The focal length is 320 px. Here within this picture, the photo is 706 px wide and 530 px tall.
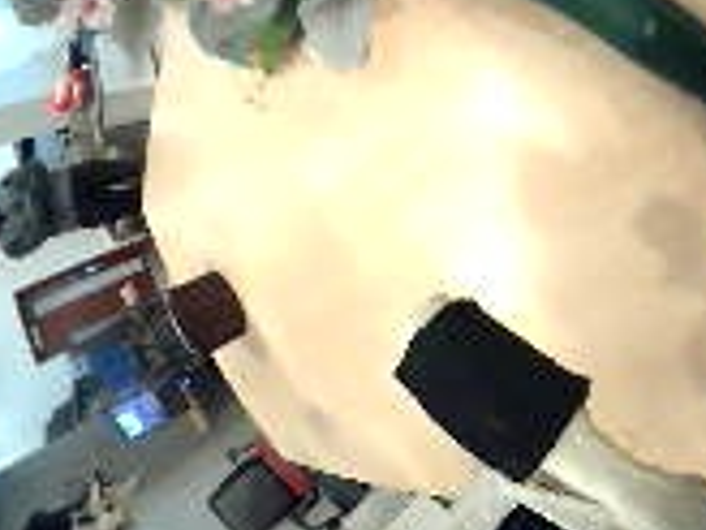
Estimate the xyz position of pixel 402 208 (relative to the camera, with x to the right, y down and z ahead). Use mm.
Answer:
(34, -39, 220)

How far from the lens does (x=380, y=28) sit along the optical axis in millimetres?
175

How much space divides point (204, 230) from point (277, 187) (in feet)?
0.83

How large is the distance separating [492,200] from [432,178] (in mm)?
42

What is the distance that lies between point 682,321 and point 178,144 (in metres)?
0.62

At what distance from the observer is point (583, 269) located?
0.15m

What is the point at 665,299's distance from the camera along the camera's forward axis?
4.73 inches

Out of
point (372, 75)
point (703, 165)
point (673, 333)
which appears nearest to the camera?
point (703, 165)

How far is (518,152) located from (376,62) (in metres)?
0.11

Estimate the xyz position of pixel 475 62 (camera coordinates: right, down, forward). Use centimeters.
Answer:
(6.3, -11.0, 14.6)

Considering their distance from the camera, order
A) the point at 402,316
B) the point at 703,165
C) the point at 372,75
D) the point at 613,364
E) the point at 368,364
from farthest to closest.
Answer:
the point at 368,364, the point at 402,316, the point at 372,75, the point at 613,364, the point at 703,165

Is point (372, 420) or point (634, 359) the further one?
point (372, 420)

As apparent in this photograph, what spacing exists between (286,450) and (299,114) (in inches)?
29.82

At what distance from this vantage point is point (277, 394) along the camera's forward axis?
1.870ft

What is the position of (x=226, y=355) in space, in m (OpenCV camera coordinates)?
(-0.287, 0.202, 0.710)

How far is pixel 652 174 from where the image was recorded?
4.19 inches

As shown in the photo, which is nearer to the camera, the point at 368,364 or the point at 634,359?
the point at 634,359

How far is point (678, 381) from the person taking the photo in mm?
125

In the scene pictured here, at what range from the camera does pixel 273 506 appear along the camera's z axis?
1909 millimetres

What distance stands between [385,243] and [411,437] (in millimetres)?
229

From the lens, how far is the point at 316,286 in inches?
13.15

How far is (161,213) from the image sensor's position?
0.68m

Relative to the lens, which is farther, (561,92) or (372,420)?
(372,420)
